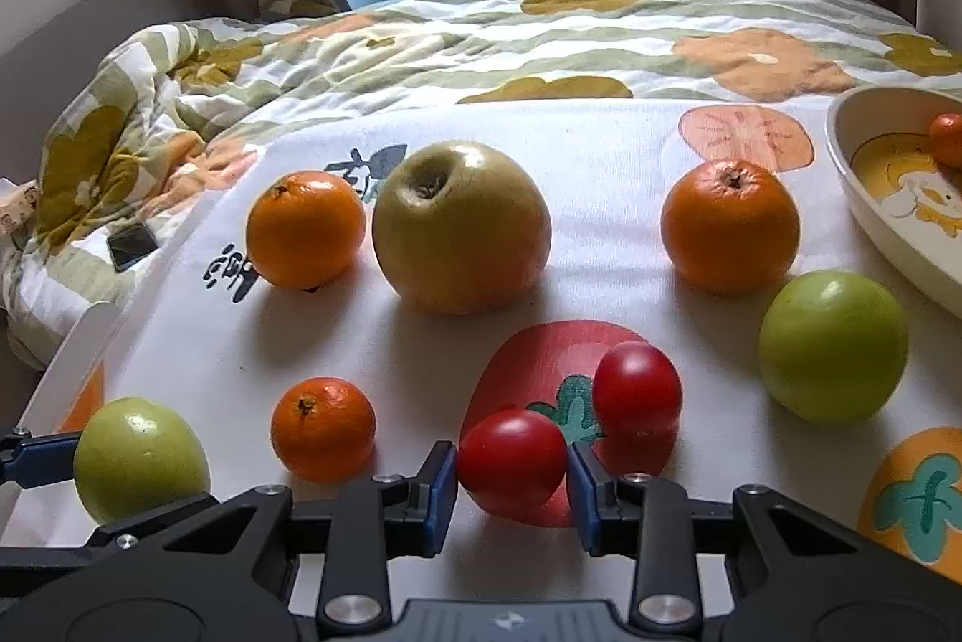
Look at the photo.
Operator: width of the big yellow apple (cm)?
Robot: 7.1 centimetres
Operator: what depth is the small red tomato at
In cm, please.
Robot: 13.2 centimetres
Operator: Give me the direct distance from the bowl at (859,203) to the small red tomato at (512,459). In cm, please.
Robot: 18.7 centimetres
